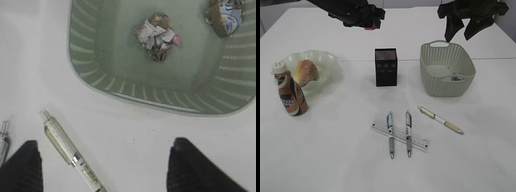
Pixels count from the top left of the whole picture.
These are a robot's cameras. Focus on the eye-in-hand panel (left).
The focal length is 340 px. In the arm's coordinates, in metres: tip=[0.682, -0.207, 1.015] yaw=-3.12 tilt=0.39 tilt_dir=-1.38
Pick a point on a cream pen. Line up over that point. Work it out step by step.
Cream pen: at (84, 175)
Spot straight below the gripper: (113, 93)
Gap right in the picture: about -0.028 m
Gap up in the picture: about -0.078 m
Picture right, in the arm's axes = (cos(yaw), sin(yaw)) = (cos(-3.12), sin(-3.12)) = (-1.000, -0.022)
Picture up, in the arm's axes = (-sin(yaw), cos(yaw)) = (0.022, -1.000)
Move = gap right * picture right + gap up * picture up = -0.028 * (-1.000, -0.022) + (-0.078) * (0.022, -1.000) = (0.026, 0.079) m
New position = tip + move = (0.682, -0.207) + (0.026, 0.079) = (0.708, -0.128) m
Length of the move = sqrt(0.026^2 + 0.079^2) = 0.083 m
Lined up before moving (within 0.02 m)? 0.083 >= 0.02, so no
